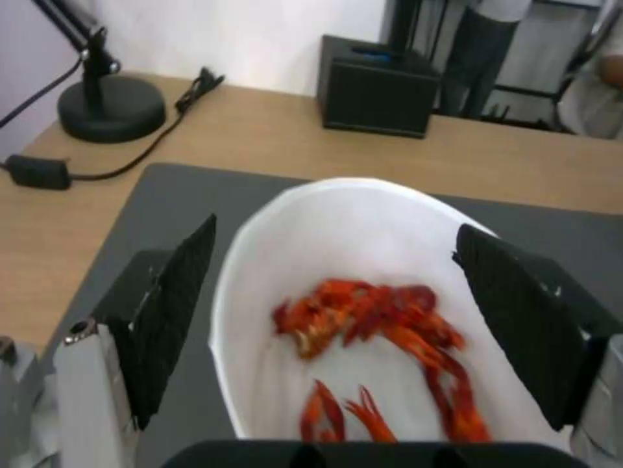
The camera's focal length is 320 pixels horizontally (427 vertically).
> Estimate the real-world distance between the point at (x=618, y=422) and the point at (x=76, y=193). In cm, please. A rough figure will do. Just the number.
47
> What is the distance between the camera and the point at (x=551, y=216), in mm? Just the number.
490
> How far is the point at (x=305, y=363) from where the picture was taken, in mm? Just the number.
265
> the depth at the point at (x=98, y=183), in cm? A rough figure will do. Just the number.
40
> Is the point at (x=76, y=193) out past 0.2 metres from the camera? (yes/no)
Yes.
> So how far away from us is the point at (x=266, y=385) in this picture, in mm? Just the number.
250
